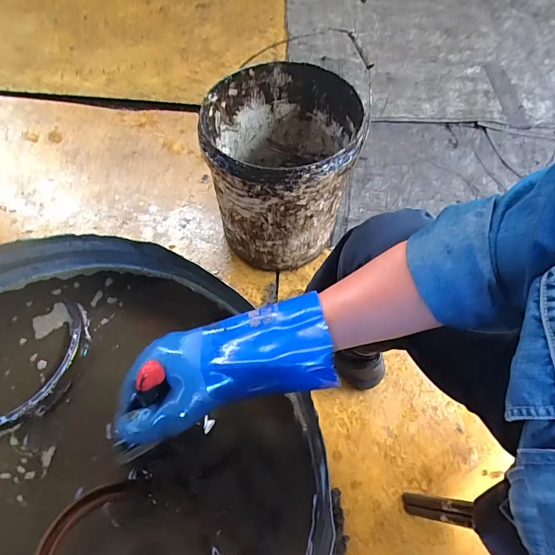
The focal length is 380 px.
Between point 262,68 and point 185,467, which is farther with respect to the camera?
point 262,68

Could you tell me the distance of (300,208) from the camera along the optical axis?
687 millimetres

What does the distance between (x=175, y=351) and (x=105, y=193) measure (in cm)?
77.7

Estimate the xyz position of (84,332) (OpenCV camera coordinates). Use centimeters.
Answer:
(-25.4, 7.2, 50.5)

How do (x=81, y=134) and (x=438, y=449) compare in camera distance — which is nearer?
(x=438, y=449)

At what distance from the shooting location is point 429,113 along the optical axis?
1.031m

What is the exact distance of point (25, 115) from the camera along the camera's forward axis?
110.8cm

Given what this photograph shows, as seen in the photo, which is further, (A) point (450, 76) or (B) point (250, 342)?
(A) point (450, 76)

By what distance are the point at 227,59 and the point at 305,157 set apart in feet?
1.623

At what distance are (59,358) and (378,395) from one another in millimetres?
578

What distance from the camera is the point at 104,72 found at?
45.69 inches

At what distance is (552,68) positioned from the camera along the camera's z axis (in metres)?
1.219

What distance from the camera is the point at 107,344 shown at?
502 mm

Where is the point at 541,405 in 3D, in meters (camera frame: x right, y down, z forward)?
(0.157, 0.076, 0.228)

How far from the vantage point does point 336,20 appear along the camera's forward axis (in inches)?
43.92

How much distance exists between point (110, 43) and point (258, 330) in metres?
1.328

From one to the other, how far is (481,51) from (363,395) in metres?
1.109

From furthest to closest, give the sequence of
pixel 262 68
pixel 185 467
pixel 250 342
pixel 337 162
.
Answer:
pixel 262 68, pixel 337 162, pixel 185 467, pixel 250 342

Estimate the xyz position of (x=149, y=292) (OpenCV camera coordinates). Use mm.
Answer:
(-179, 21, 537)

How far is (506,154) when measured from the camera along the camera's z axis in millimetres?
1025

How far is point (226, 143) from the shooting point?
31.59 inches

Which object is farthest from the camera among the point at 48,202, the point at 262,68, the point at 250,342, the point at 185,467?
the point at 48,202

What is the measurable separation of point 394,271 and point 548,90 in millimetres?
1215
